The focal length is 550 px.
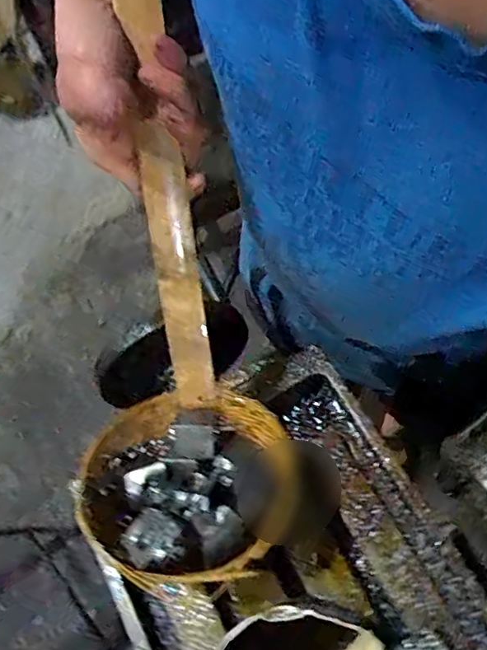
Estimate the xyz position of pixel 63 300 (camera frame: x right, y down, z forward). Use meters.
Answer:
(-0.485, -0.064, 1.675)

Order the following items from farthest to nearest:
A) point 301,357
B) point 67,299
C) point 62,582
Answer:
point 67,299 > point 62,582 > point 301,357

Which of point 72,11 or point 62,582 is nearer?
point 72,11

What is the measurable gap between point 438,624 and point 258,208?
33.3 cm

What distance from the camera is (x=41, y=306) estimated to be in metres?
1.66

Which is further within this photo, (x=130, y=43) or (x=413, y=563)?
(x=413, y=563)

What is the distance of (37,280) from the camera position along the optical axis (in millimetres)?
1641

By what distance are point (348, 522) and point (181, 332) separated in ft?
0.64

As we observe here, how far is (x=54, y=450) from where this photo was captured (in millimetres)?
1646

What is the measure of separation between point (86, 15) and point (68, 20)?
1.1 cm

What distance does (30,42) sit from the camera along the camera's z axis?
1266 mm

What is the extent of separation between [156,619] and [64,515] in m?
0.98

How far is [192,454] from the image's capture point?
0.41m

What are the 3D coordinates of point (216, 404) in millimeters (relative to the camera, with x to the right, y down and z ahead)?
(-18, 60, 422)

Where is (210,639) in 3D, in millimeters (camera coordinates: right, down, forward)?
(-22, 234, 409)

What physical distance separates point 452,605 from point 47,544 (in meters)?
1.13

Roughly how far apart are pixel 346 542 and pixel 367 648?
9.6 cm

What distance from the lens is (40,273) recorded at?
1655 millimetres

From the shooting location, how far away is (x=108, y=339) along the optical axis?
1596mm

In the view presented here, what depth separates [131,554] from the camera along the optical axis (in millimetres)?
355

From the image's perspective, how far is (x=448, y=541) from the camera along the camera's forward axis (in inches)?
15.76

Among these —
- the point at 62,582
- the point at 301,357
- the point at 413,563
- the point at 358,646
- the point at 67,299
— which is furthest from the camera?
the point at 67,299

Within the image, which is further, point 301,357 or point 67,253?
point 67,253
